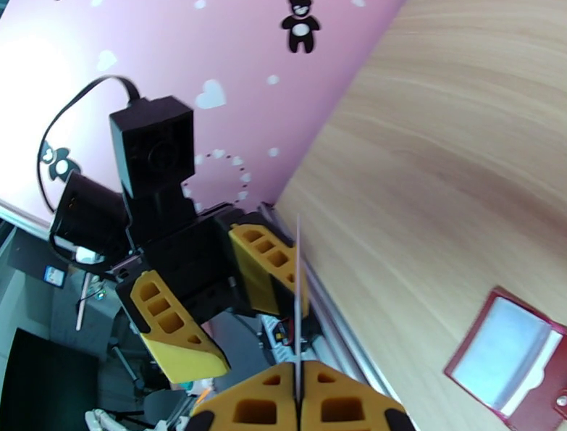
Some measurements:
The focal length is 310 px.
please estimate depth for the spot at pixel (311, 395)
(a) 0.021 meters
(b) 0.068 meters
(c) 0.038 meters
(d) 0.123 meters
b
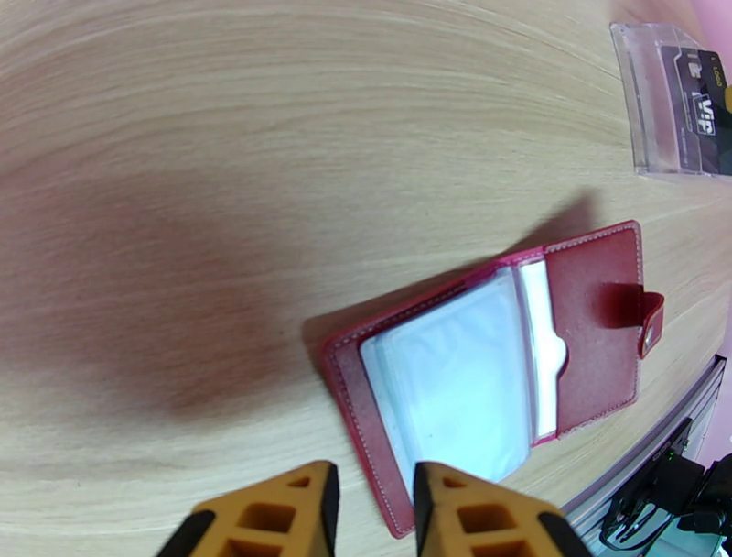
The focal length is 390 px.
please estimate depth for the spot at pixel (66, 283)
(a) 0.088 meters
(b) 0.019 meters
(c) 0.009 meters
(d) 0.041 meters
a
